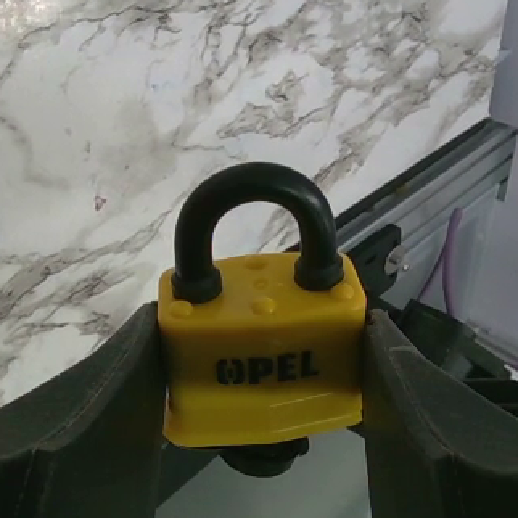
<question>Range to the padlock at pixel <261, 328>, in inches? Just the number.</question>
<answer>5.0</answer>
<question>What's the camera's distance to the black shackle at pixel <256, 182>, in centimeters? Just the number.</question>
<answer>12.1</answer>
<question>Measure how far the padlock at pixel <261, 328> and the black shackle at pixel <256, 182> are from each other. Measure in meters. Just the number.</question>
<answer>0.030</answer>
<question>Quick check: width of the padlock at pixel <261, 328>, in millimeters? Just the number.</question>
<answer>43</answer>
